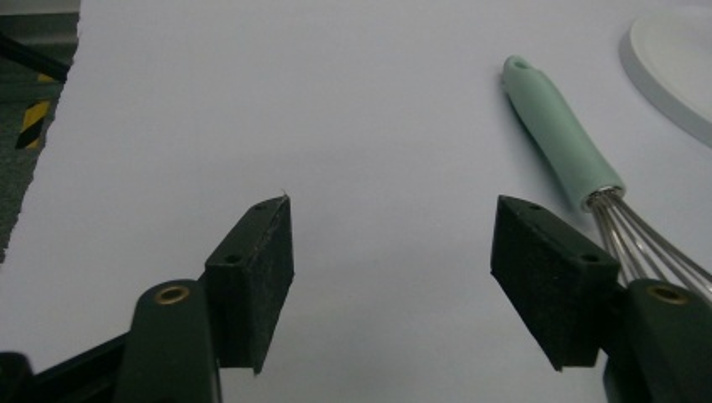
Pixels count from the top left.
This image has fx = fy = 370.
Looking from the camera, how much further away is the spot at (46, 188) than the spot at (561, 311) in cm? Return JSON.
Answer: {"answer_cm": 9.3}
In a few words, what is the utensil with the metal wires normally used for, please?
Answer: Beating or mixing ingredients
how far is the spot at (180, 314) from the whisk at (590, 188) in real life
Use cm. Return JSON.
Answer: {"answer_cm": 17.1}
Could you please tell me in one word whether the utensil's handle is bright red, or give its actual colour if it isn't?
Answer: Green
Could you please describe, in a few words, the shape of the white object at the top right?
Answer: Round, with a curved edge
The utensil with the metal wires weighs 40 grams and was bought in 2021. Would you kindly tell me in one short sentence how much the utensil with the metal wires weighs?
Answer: It weighs 40 grams.
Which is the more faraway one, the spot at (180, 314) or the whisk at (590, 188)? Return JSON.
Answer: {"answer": "whisk at (590, 188)"}
